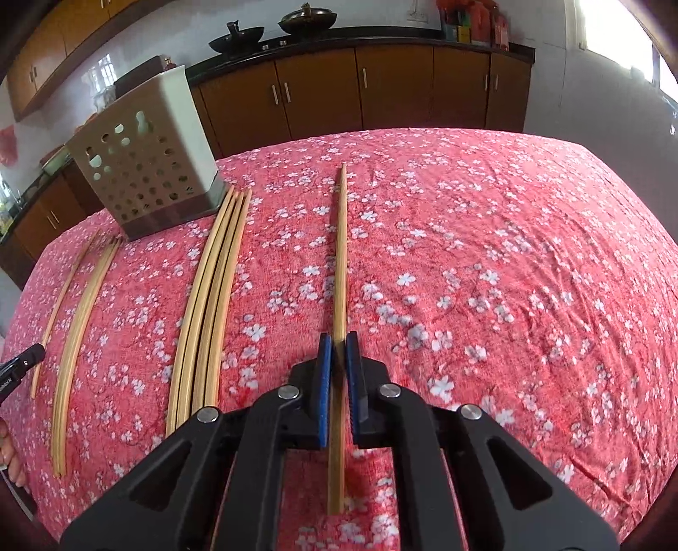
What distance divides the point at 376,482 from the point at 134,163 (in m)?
0.28

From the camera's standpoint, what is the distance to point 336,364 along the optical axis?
118 millimetres

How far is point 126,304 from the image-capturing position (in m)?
0.16

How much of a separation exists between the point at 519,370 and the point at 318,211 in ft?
0.58

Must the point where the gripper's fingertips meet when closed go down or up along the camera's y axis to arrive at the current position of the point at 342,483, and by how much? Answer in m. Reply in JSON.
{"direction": "down", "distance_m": 0.051}

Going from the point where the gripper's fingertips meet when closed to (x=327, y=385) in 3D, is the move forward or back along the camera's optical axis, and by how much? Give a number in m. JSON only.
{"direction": "back", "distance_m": 0.044}

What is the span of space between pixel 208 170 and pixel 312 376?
0.694 ft

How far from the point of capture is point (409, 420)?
0.209 feet

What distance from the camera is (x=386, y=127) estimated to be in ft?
4.02

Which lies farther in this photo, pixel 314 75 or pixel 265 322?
pixel 314 75

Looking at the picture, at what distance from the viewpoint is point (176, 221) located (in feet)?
0.72

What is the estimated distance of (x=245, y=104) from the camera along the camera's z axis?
995 mm

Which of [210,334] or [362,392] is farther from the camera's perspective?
[210,334]

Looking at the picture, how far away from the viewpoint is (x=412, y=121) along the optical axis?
120.8 cm

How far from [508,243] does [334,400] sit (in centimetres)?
15.7

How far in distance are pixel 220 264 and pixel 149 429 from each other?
4.80 inches

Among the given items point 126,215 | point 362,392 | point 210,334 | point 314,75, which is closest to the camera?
point 362,392

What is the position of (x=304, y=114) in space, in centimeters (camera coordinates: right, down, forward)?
(-16.5, -79.0, 110.6)

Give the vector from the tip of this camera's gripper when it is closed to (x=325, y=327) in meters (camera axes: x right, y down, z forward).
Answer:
(-0.008, -0.009, 0.008)

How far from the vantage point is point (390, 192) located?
0.690 ft

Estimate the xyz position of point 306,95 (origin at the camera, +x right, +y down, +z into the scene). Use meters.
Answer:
(-0.154, -0.858, 1.026)

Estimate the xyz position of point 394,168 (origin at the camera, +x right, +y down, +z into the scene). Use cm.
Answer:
(5.4, -10.4, 23.6)

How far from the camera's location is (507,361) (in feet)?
0.36

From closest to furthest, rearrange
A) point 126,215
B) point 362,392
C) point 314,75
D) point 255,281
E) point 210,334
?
point 362,392, point 210,334, point 255,281, point 126,215, point 314,75

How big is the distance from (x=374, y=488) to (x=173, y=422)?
106 mm

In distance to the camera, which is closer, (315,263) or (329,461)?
(329,461)

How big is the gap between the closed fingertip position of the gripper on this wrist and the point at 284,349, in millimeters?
30
